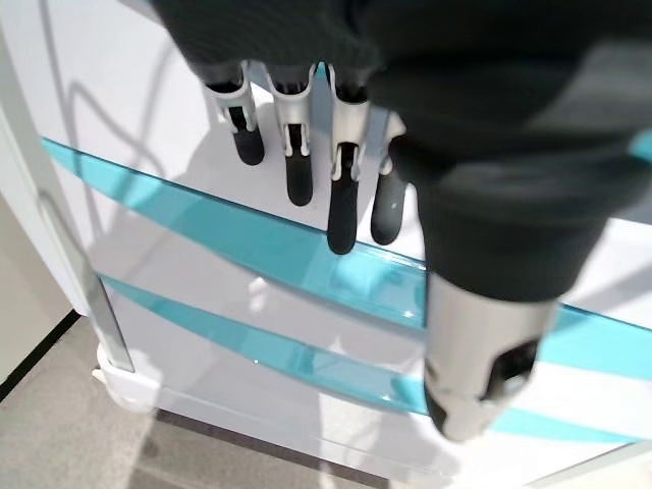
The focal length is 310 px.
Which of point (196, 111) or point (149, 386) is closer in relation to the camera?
point (196, 111)

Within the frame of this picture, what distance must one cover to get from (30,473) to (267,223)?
545mm

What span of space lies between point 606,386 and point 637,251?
0.322 ft

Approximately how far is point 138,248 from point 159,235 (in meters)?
0.03

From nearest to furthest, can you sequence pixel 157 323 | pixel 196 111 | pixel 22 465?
1. pixel 196 111
2. pixel 157 323
3. pixel 22 465

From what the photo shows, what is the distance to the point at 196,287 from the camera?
0.711ft

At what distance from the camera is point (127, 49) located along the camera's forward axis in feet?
0.42

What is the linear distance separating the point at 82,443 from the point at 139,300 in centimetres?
38.4

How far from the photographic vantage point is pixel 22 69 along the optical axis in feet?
0.48

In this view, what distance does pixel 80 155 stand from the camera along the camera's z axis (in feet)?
0.55

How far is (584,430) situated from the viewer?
0.22 metres

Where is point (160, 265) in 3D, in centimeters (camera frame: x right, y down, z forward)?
(-10.7, -0.2, 21.0)

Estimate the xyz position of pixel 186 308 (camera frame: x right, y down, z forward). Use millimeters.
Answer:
(-101, 29, 236)

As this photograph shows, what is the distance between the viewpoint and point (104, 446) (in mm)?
468

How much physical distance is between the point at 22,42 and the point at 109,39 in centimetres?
4.7

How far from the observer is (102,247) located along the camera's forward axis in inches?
8.41

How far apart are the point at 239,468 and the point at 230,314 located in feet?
1.26

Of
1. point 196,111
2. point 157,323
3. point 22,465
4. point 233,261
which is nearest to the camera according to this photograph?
point 196,111

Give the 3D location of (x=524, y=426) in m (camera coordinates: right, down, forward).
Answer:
(0.147, 0.114, 0.229)

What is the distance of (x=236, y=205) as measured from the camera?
0.16 meters

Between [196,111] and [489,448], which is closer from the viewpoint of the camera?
[196,111]

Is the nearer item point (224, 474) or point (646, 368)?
point (646, 368)

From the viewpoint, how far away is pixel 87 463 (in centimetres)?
45.1
